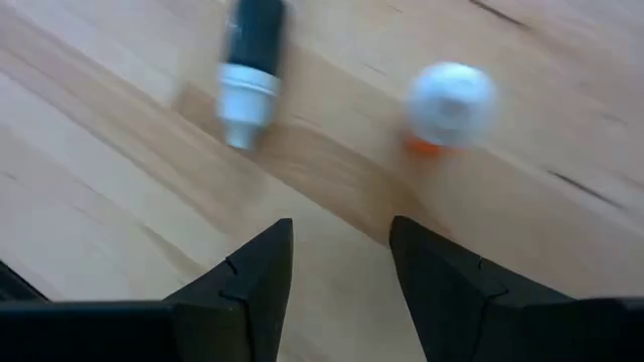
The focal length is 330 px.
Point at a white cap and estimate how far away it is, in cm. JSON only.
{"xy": [249, 85], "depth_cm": 9.9}
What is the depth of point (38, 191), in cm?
12.3
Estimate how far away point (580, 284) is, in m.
0.094
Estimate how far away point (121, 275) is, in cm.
11.8
